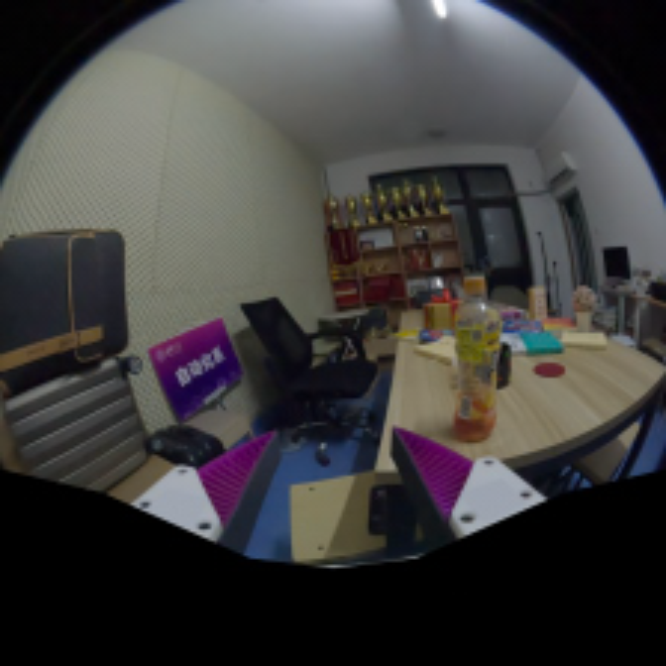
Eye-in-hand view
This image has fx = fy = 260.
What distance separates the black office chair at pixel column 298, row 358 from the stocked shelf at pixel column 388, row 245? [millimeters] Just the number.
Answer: 2285
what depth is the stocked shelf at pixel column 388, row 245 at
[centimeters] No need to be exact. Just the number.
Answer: 330
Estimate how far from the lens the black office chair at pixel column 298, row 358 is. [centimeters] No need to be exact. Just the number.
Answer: 172
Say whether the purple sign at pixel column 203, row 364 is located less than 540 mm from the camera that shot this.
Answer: No
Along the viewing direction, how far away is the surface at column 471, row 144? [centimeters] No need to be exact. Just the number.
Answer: 268
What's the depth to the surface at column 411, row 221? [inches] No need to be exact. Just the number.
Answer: 123
